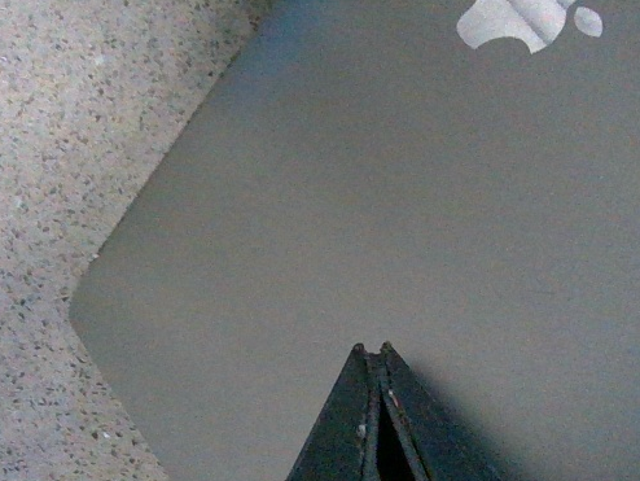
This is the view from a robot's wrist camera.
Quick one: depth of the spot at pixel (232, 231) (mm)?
About 189 mm.
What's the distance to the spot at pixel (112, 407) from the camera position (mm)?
About 187 mm.
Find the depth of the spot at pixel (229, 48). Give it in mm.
About 210 mm.
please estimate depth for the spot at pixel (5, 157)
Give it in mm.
About 214 mm.
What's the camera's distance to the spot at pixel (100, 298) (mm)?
About 194 mm.
